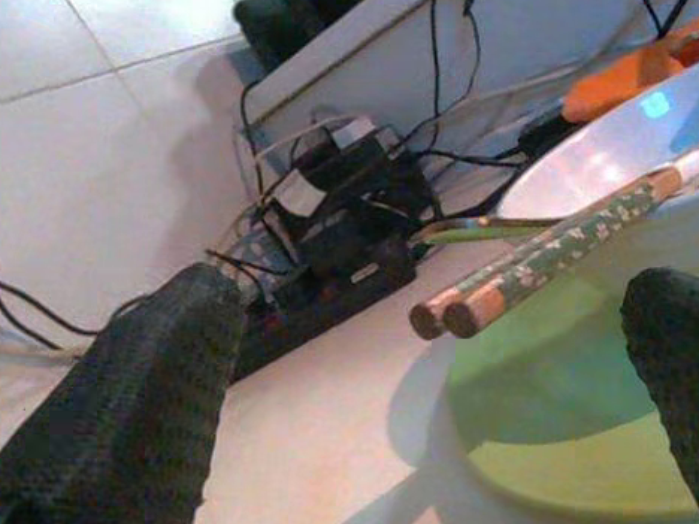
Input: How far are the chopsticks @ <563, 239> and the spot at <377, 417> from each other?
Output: 0.199 m
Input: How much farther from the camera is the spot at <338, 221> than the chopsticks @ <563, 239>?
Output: 0.357 m
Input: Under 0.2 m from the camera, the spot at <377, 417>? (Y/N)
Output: N
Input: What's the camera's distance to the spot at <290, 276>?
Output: 0.534 m
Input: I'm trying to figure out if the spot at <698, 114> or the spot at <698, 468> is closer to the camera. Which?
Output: the spot at <698, 468>
